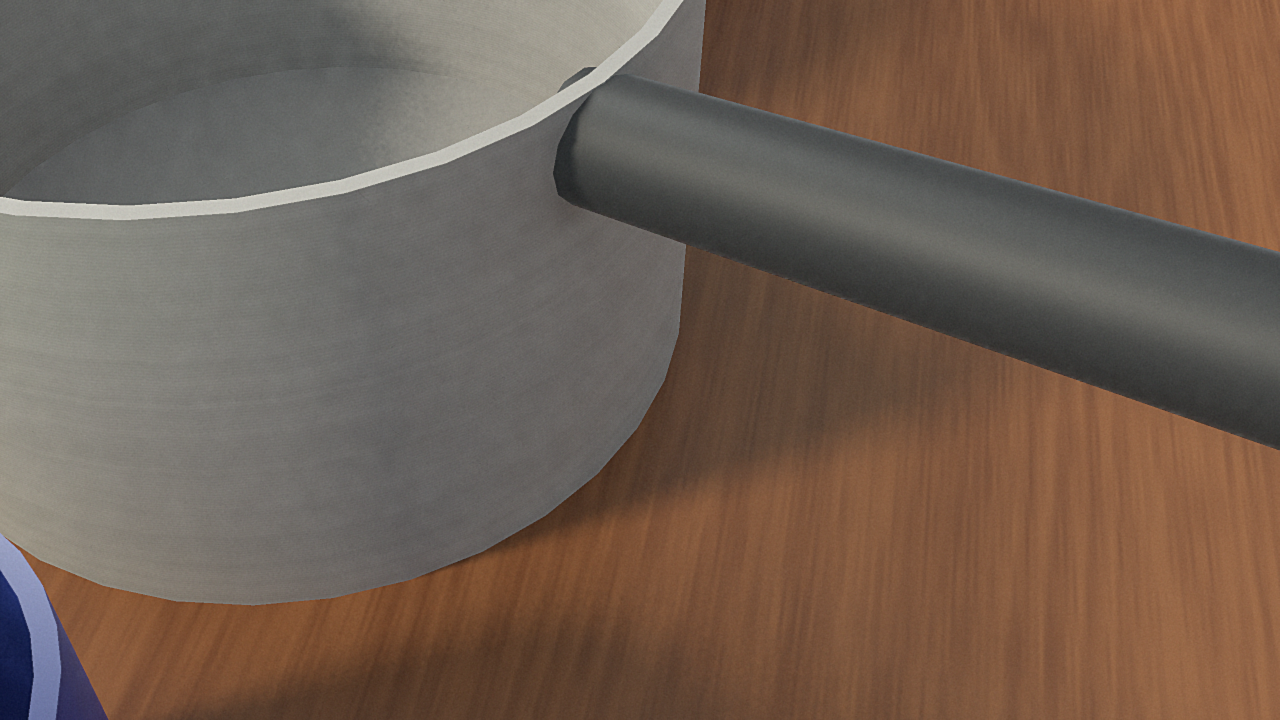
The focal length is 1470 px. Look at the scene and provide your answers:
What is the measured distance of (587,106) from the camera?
0.218 m

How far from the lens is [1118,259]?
0.173m

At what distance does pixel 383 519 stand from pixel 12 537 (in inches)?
2.96

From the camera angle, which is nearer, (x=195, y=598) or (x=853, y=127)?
(x=195, y=598)

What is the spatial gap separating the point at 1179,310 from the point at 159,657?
0.183 metres

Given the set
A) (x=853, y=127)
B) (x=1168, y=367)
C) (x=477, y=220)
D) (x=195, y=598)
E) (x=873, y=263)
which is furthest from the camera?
(x=853, y=127)

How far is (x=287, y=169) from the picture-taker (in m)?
0.348

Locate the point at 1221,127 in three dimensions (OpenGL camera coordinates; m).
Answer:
(0.147, 0.059, -0.370)

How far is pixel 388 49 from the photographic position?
0.372 m

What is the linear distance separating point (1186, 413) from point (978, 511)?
113 mm

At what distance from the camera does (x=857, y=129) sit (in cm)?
36.7

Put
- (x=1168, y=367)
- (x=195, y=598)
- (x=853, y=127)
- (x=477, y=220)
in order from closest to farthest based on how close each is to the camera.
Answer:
(x=1168, y=367) < (x=477, y=220) < (x=195, y=598) < (x=853, y=127)

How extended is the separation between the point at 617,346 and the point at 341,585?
67 millimetres

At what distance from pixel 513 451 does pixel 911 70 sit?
18.0 centimetres

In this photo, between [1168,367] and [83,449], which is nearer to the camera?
[1168,367]

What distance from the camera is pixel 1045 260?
177mm

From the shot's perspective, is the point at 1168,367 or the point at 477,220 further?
the point at 477,220

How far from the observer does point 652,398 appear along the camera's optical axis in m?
0.303

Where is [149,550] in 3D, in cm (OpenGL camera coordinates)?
(-8.6, -3.3, -25.7)

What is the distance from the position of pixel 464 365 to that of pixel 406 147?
13.0 cm

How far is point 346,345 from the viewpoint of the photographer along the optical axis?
8.79 inches

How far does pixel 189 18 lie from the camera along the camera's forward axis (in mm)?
356

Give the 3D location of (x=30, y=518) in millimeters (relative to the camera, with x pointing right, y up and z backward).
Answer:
(-109, -28, -262)
